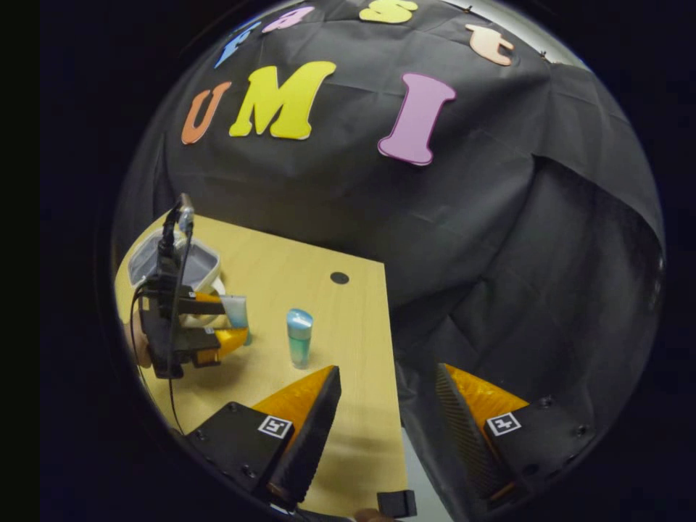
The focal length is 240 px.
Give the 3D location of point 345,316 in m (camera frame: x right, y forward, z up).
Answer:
(-0.008, 0.561, -0.150)

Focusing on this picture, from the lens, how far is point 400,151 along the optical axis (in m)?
0.60

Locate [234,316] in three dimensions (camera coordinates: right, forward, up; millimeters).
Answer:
(-177, 327, -90)

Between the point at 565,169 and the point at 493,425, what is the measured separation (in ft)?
2.77

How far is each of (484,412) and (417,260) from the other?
763 millimetres

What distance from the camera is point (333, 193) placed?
69.6 cm

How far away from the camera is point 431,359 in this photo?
93.7cm

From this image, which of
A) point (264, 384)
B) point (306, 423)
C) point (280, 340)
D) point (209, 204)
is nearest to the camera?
point (306, 423)

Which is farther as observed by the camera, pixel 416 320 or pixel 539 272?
pixel 416 320

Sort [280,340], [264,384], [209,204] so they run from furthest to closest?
[209,204] → [280,340] → [264,384]

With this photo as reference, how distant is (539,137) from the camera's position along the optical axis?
1.667 ft

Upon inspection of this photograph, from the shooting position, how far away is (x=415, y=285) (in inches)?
34.15

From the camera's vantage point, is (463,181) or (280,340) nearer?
(280,340)

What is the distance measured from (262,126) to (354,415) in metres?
0.87

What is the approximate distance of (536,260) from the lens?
0.58m

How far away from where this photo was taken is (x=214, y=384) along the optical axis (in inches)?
12.65

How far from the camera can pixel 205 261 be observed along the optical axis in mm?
528

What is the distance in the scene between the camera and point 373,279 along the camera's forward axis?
72.6cm

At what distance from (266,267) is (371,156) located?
0.46 meters

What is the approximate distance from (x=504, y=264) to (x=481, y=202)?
0.858 ft

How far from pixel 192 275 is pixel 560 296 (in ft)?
3.27

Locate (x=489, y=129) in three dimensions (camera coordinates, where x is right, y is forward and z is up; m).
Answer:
(0.404, 0.535, 0.479)

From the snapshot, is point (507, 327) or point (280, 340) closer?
point (280, 340)
